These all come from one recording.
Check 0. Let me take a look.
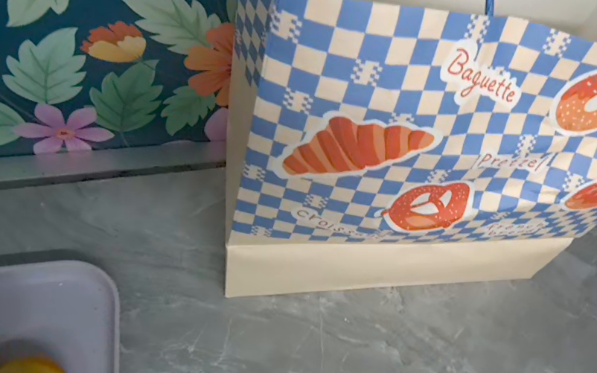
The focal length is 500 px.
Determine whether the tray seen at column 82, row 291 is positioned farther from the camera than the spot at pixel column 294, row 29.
yes
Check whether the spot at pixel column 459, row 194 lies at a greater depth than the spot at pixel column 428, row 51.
yes
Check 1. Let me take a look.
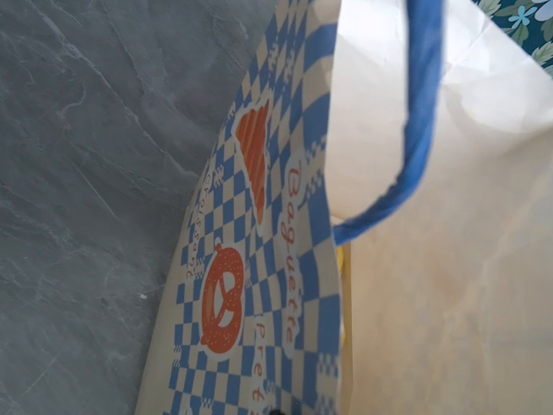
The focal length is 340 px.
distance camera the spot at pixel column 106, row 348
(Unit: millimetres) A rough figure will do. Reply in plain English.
That's 284 mm.
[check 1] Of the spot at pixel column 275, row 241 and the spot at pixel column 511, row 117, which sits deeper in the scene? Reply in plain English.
The spot at pixel column 511, row 117, I'd say.
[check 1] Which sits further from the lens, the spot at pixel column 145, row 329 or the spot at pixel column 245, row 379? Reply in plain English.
the spot at pixel column 145, row 329
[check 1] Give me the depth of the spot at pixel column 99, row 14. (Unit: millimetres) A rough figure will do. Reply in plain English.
It's roughly 386 mm from the lens.
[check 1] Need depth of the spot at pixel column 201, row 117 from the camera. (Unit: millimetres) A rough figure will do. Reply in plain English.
Close to 391 mm.
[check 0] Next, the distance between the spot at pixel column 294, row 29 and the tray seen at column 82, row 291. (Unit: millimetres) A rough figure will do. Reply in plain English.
About 282 mm, straight-line.
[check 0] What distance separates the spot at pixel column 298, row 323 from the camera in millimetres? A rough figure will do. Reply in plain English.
The depth is 403 mm.
